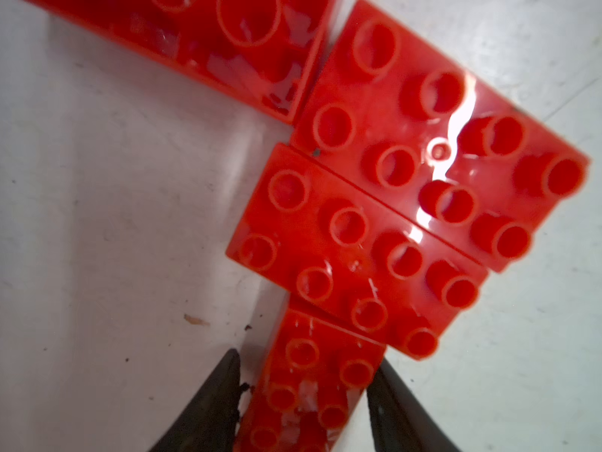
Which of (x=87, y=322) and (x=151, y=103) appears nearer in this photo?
(x=151, y=103)

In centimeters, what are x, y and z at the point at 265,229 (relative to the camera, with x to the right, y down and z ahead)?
(-0.9, 0.1, 6.3)

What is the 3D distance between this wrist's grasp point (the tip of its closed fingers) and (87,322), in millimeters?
83

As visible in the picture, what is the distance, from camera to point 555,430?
0.333ft

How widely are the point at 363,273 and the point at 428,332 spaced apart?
0.022 m

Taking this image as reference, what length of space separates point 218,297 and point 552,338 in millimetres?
120

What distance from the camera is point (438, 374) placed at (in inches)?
3.82

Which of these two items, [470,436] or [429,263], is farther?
[470,436]

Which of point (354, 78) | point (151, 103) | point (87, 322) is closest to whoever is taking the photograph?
point (354, 78)

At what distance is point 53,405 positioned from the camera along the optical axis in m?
0.110

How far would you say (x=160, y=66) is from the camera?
72 mm

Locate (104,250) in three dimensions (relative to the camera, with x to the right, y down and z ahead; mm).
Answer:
(-69, 8, 89)

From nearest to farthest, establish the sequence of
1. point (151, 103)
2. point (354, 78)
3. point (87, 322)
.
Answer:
point (354, 78) → point (151, 103) → point (87, 322)

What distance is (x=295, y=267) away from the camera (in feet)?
0.216

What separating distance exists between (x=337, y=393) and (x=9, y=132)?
0.413 feet

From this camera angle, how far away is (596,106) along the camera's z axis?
0.070 metres

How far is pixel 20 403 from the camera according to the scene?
0.111 m

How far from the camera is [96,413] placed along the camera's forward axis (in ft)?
0.361

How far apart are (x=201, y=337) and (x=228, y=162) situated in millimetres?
62

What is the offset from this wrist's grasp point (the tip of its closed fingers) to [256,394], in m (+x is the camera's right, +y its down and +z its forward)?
(-0.013, -0.003, -0.018)

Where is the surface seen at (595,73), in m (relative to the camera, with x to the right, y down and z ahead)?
(0.081, -0.039, 0.068)

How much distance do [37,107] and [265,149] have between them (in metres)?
0.071

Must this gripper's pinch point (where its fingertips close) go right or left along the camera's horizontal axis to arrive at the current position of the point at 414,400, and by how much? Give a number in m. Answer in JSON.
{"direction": "right", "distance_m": 0.030}

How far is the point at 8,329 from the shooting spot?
0.100 meters

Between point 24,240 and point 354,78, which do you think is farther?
point 24,240

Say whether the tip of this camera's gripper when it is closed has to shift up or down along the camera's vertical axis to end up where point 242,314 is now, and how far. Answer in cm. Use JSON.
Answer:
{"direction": "up", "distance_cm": 2.0}

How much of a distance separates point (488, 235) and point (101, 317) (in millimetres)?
129
